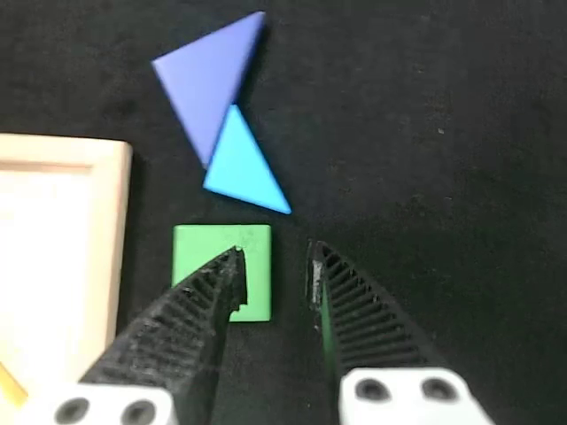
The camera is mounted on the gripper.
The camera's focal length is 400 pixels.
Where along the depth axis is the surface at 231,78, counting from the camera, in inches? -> 6.3
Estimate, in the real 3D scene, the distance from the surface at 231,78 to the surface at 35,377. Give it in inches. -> 5.4
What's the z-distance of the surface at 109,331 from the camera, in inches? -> 6.0
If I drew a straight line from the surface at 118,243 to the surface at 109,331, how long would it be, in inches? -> 1.3
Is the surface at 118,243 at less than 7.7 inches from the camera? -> yep
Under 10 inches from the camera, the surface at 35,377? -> yep
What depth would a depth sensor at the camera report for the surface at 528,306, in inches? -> 6.4
